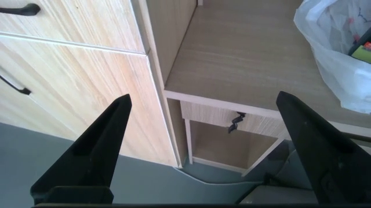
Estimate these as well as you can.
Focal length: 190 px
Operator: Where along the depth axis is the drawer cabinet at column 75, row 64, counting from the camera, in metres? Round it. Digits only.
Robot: 0.37
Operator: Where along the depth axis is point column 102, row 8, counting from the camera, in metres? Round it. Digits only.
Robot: 0.25
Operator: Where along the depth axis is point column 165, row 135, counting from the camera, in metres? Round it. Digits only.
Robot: 0.59
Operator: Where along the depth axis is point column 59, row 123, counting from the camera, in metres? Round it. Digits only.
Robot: 0.75
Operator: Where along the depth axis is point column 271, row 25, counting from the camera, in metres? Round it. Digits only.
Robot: 0.50
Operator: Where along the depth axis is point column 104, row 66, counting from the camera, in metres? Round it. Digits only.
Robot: 0.36
